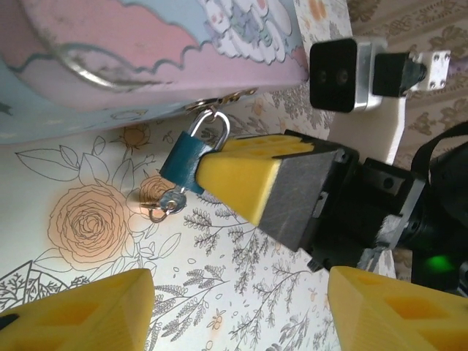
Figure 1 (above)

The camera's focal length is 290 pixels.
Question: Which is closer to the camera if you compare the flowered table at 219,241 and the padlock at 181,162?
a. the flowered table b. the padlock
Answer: b

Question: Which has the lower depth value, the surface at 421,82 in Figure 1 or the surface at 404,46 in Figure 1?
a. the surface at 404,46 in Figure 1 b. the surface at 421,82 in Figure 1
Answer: b

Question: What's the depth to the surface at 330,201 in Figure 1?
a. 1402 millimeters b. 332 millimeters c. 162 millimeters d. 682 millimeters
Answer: c

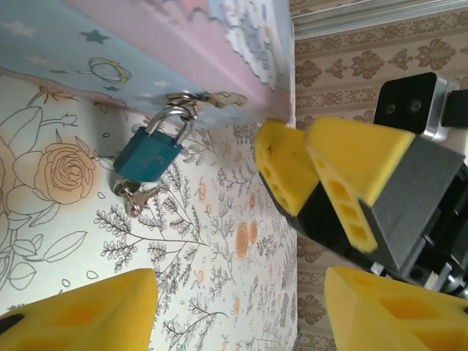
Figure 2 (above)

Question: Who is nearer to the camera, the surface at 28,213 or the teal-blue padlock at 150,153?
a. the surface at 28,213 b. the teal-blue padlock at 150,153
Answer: a

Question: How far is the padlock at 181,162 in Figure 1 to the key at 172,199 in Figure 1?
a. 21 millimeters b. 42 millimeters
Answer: a

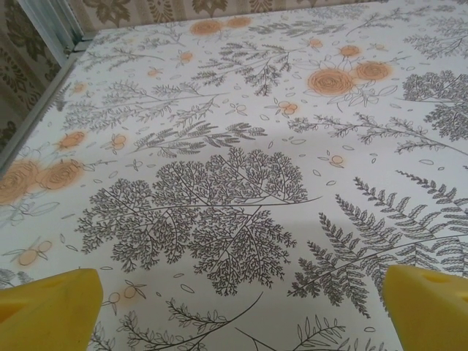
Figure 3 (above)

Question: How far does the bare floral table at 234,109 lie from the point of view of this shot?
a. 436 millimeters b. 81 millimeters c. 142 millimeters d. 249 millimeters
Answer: d

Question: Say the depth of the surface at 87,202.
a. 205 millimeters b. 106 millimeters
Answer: a

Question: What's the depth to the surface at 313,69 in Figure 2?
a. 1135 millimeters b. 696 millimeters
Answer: b

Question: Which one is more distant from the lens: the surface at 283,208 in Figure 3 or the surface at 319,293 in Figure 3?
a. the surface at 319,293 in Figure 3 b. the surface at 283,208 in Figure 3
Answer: b

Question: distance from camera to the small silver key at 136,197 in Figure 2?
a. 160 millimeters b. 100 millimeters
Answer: a

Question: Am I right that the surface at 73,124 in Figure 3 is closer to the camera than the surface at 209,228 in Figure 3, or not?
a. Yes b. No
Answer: b

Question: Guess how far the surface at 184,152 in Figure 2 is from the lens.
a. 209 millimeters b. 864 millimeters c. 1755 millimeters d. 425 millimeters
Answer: a

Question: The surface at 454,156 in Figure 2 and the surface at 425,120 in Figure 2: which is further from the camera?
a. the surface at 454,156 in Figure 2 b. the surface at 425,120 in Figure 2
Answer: b

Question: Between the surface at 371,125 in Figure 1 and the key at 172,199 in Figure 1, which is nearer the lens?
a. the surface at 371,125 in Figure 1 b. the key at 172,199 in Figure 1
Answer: b

